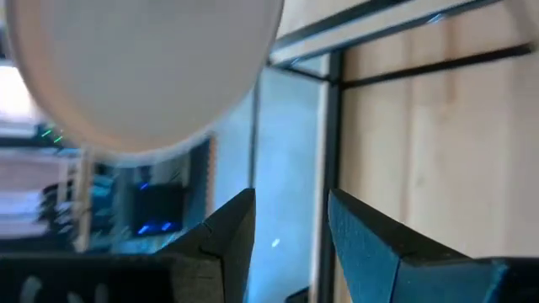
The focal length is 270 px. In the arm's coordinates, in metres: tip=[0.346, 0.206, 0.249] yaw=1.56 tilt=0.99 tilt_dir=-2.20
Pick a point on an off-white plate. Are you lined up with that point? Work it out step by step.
Off-white plate: pixel (133, 99)
Where the gripper would land if lowered vertically: (483, 198)
Offset right in the picture ≈ -0.121 m
Offset up in the picture ≈ 0.069 m
Picture right, in the arm's axes = (cos(yaw), sin(yaw)) = (cos(1.56), sin(1.56)) = (0.011, 1.000)
Picture up, in the arm's axes = (-sin(yaw), cos(yaw)) = (-1.000, 0.011)
Move = offset right · picture right + offset up · picture up = -0.121 · (0.011, 1.000) + 0.069 · (-1.000, 0.011) = (-0.070, -0.120) m
Goal = tip + move = (0.346, 0.206) + (-0.070, -0.120) = (0.276, 0.086) m
Distance to move = √((-0.070)² + (-0.120)²) = 0.139 m
Lined up (within 0.02 m)? 0.139 ≥ 0.02, so no
